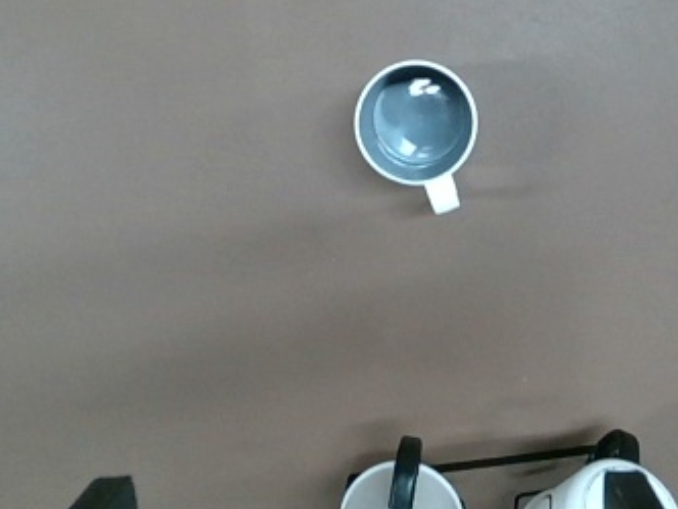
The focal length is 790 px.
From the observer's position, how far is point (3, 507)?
2.413 ft

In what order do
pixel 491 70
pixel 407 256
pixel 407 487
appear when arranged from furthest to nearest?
pixel 407 256
pixel 491 70
pixel 407 487

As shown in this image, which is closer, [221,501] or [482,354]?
[482,354]

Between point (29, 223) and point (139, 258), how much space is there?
95 mm

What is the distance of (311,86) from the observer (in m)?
0.617

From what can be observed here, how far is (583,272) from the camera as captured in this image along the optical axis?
0.617 metres

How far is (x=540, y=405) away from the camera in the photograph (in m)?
0.645

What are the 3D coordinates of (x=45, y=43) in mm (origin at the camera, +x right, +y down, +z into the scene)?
(-230, -167, 640)

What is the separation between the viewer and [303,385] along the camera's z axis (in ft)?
2.201

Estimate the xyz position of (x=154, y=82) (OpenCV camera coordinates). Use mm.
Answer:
(-145, -136, 634)

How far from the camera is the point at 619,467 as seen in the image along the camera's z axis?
527 mm

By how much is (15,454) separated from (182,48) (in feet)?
1.244

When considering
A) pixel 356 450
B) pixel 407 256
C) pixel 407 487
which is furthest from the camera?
pixel 356 450

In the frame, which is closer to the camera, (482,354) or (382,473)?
(382,473)

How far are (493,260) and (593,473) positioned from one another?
0.591 feet

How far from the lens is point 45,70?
645 millimetres

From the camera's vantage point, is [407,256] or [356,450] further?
[356,450]

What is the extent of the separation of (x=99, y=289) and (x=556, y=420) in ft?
1.286

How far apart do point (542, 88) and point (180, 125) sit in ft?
0.939

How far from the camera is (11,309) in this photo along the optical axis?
693 millimetres

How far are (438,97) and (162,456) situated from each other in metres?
0.383

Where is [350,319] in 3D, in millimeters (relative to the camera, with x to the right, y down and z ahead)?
(11, 52, 653)

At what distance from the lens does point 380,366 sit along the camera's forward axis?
2.159ft
